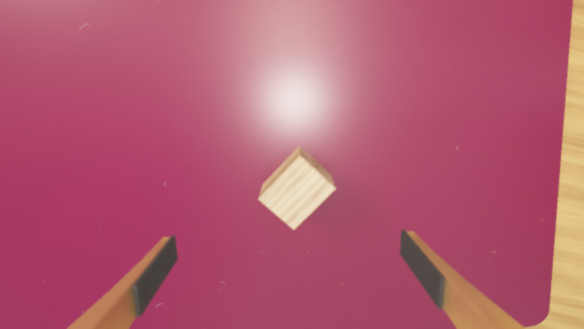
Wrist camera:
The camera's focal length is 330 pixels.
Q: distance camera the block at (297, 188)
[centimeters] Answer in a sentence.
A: The block at (297, 188) appears at a camera distance of 19.0 cm.
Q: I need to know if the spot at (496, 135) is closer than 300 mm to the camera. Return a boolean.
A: true
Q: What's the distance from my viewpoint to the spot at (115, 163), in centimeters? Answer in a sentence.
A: Along the camera's viewing axis, the spot at (115, 163) is 22.0 cm out.
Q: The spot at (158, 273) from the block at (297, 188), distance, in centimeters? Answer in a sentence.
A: The distance of the spot at (158, 273) from the block at (297, 188) is about 9.6 cm.
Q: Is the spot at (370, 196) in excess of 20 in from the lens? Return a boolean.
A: false
